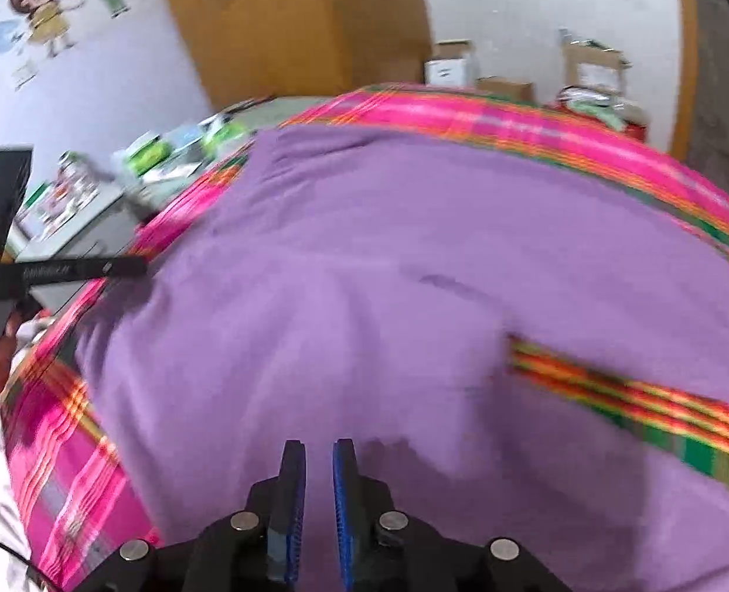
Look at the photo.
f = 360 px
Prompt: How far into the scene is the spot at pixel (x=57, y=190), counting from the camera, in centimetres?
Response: Roughly 83.7 centimetres.

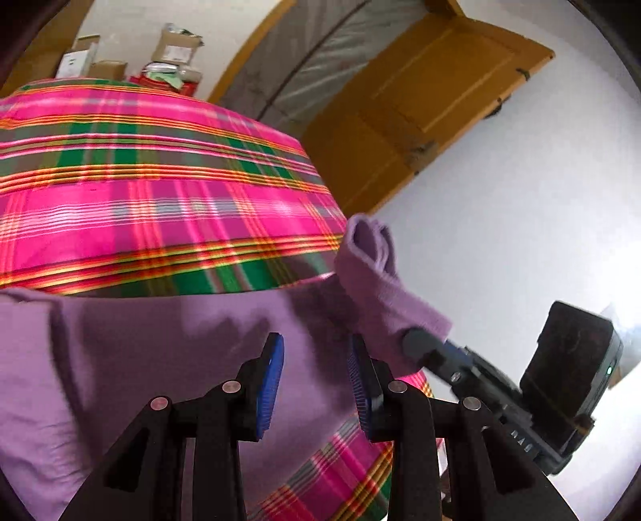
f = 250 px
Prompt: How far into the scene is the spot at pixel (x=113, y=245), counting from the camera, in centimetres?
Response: Roughly 15.8 centimetres.

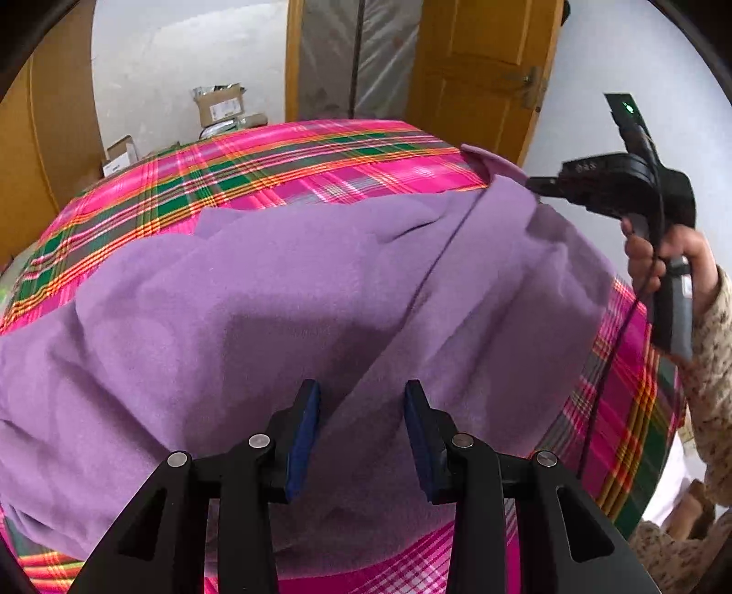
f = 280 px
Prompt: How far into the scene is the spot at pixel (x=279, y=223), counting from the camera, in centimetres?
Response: Roughly 14.9 centimetres.

